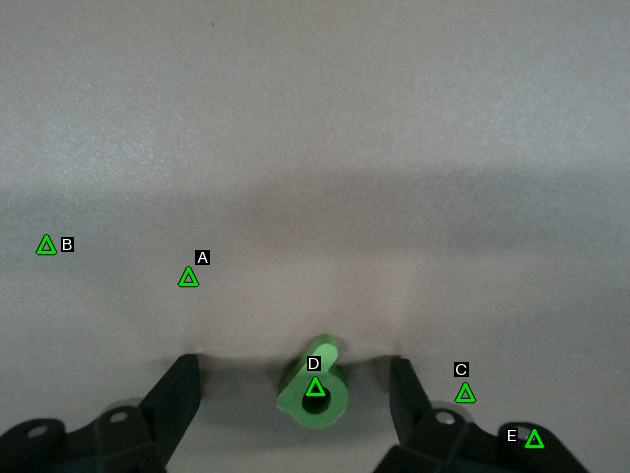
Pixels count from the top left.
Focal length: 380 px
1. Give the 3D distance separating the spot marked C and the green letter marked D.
60 millimetres
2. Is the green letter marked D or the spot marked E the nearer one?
The spot marked E
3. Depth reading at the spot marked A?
141 millimetres
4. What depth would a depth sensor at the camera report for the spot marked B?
139 millimetres
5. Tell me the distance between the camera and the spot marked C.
151 millimetres
